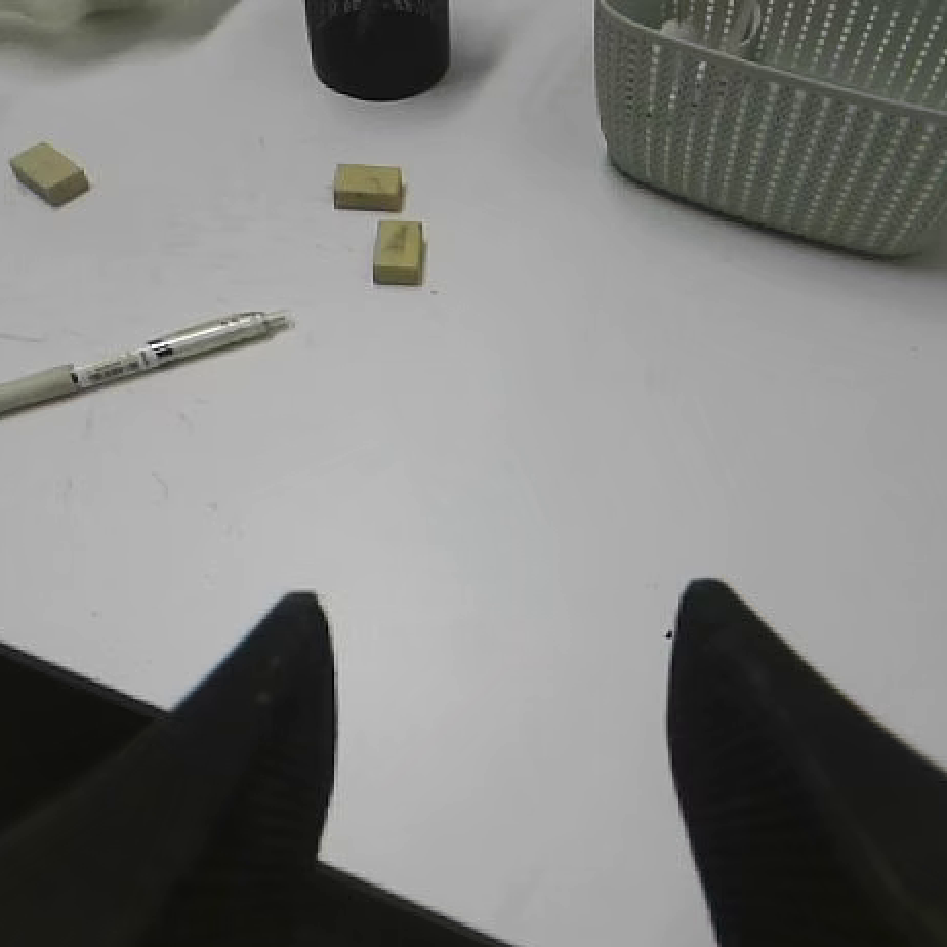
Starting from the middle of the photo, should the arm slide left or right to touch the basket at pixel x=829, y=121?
right

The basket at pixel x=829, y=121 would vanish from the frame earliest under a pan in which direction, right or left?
left

